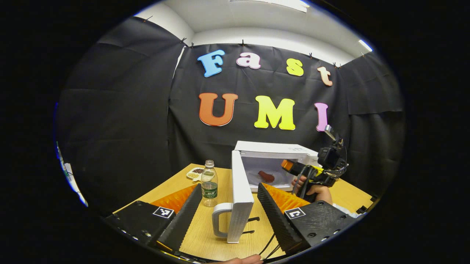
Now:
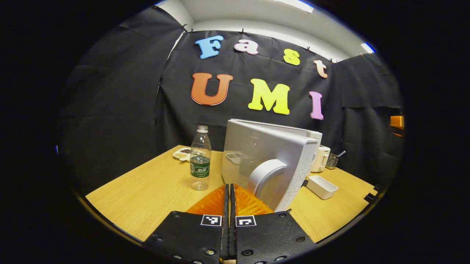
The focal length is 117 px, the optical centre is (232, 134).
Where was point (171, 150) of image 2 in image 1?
[184, 170]
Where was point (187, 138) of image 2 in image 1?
[199, 156]
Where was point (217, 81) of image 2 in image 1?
[222, 101]
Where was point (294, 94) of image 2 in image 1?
[299, 107]
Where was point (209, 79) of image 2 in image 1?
[215, 99]
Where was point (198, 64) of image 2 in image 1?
[203, 83]
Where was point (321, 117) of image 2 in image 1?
[327, 129]
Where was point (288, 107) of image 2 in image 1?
[293, 122]
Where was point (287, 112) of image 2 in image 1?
[293, 127]
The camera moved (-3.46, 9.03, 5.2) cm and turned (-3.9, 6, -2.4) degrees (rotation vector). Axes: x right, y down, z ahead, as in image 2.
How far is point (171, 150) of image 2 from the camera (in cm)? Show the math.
Same point in image 1: (184, 170)
Lens distortion: too large to triangulate
Estimated depth ≈ 57.0 cm
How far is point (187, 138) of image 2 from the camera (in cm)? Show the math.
Same point in image 1: (199, 156)
Lens distortion: small
Without the rotation = (199, 156) rotated by (3.9, -6, 2.4) degrees = (185, 147)
Parallax in y = 147 − 138 = 9 px, too small to triangulate
Estimated depth ≈ 77.7 cm
